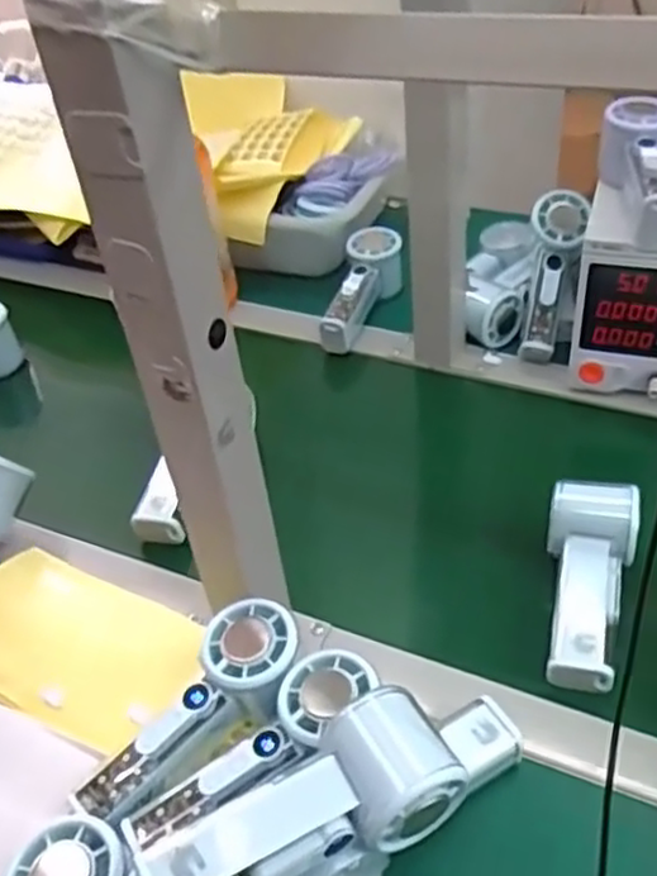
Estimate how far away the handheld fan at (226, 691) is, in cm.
47.2
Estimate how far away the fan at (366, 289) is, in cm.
83.6
